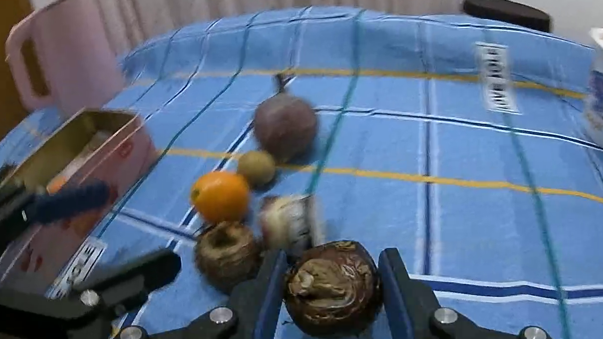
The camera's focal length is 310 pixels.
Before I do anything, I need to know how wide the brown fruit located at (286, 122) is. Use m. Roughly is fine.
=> It's about 0.04m across.
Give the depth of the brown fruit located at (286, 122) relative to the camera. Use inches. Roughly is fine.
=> Depth: 8in.
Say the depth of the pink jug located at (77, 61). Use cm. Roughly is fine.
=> Estimated at 34cm.
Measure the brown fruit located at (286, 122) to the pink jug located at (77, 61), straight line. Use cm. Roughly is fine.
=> Looks like 42cm.
